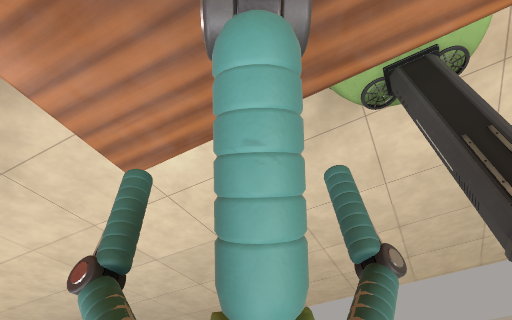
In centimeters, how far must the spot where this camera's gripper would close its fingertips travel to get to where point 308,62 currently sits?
31.3

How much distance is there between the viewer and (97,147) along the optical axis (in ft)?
1.613

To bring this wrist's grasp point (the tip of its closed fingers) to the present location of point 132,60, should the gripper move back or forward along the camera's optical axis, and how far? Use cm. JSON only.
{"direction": "forward", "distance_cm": 25.8}

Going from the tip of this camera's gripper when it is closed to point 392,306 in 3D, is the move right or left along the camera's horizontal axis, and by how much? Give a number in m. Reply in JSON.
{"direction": "right", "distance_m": 0.053}

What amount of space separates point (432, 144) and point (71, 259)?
250.2cm

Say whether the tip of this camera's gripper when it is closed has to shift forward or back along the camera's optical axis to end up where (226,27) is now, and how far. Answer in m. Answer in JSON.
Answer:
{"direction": "back", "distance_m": 0.088}

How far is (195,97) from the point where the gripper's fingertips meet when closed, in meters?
0.326

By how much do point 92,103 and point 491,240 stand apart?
10.240 feet

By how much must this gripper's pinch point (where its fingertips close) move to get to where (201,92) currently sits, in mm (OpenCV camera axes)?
(-73, -85, 300)

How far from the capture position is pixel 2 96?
1228 mm

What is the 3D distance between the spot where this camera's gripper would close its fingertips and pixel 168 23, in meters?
0.292

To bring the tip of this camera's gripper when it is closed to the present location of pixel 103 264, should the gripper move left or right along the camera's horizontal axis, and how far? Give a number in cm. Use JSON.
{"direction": "left", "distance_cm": 5.0}

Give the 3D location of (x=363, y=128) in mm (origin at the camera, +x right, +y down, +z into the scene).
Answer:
(543, -159, 1488)

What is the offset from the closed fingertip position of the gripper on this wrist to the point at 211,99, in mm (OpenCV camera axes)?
(-60, -77, 309)

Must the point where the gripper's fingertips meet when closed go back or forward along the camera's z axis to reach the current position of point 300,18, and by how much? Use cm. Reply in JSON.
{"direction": "back", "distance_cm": 8.7}

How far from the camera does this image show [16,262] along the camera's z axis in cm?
221.8

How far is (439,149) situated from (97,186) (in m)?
1.654

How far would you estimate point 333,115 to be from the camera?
1416 millimetres

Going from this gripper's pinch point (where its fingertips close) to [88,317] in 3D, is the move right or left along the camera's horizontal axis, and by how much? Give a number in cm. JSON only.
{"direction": "left", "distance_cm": 4.7}

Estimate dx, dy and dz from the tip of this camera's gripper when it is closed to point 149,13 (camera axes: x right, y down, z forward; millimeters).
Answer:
(-119, -160, 219)
